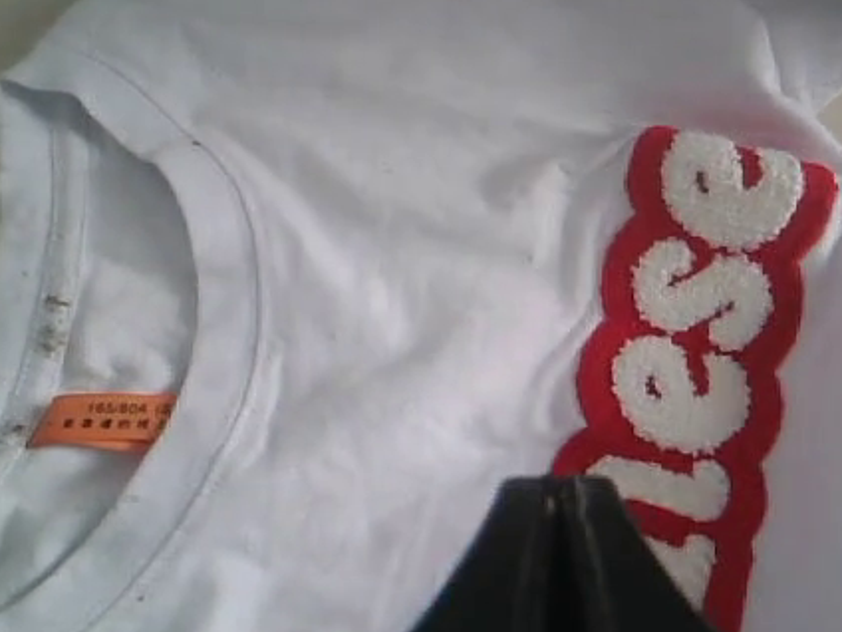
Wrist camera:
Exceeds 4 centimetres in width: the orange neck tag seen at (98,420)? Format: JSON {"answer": false}
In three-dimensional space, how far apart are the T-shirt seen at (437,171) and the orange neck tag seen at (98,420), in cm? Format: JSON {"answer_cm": 12.2}
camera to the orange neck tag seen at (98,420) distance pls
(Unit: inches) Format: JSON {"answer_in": 10.8}
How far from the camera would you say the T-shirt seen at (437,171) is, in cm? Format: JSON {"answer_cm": 31.1}
